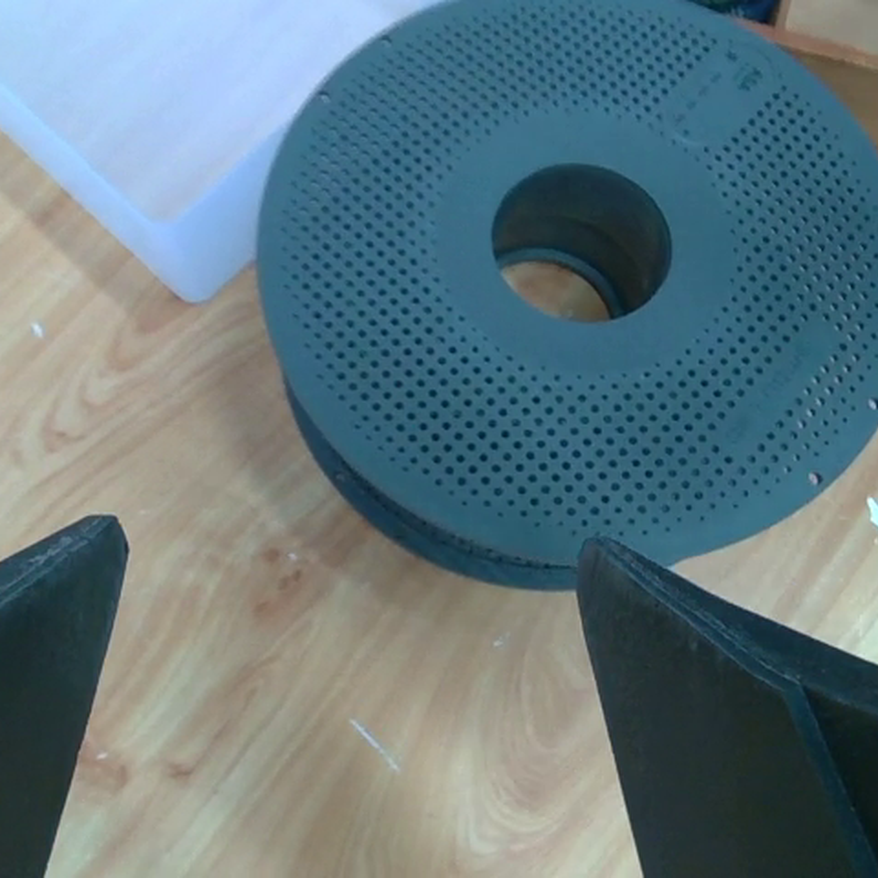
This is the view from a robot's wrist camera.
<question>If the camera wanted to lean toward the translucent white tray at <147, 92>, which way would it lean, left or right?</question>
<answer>Left.</answer>
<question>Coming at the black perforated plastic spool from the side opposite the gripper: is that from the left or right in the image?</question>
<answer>Right.</answer>
